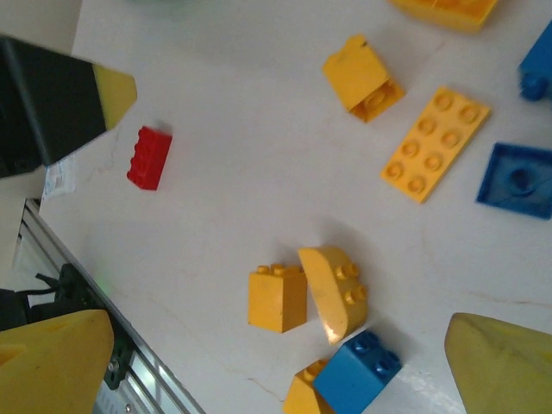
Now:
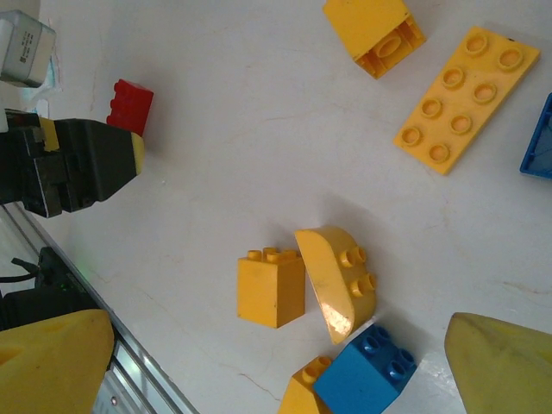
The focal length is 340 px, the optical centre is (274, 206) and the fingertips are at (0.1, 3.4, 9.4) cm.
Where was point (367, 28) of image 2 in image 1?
[356, 86]
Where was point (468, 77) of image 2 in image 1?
[437, 126]
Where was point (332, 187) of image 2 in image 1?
[330, 212]
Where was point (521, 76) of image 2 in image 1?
[476, 127]
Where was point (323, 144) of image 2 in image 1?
[321, 176]
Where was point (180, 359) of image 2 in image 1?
[193, 367]
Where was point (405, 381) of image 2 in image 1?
[390, 376]
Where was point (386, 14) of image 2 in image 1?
[372, 75]
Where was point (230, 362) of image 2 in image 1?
[239, 368]
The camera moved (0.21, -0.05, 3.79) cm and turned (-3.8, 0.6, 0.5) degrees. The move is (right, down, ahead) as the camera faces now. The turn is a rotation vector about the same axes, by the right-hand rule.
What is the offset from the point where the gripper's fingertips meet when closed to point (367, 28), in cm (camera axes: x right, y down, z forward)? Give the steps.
In image 1: (356, 86)
Lens distortion: small
Corrected for the turn = (356, 86) rotated by (3.8, -0.6, -0.5) degrees = (353, 60)
Parallax in y = 60 - 28 = 32 px
Pixels from centre = 60 - 206 = -146 px
Depth = (focal length * move down - pixels from centre * move ahead) / parallax = (340 * (-0.05) - (-146) * 3.79) / 32 = (-17 - (-553.34)) / 32 = 536.34 / 32 = 16.8 cm
Right of the camera = (x - centre x) * depth / focal length = (367 - 274) * 16.8 / 340 = 4.6 cm
Down from the camera = (y - centre y) * depth / focal length = (28 - 206) * 16.8 / 340 = -8.8 cm
From the fingertips = (right, down, depth) - fingertips = (4.6, -8.8, 16.8) - (0.1, 3.4, 9.4) = (4.5, -12.2, 7.4) cm
Would closing now pinch that exact spot? no
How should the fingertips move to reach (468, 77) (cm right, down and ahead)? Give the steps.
In image 1: (437, 126)
Lens distortion: small
Corrected for the turn = (437, 126) rotated by (3.8, -0.6, -0.5) degrees = (435, 101)
Parallax in x = 435 - 468 = -33 px
Pixels from centre = 435 - 274 = 161 px
Depth = (focal length * move right - pixels from centre * move ahead) / parallax = (340 * 0.21 - 161 * 3.79) / (-33) = (71.4 - 610.19) / (-33) = -538.79 / (-33) = 16.3 cm
Right of the camera: about 9.4 cm
Down from the camera: about -6.3 cm
From the fingertips = (right, down, depth) - fingertips = (9.4, -6.3, 16.3) - (0.1, 3.4, 9.4) = (9.3, -9.7, 6.9) cm
Would closing now pinch that exact spot? no
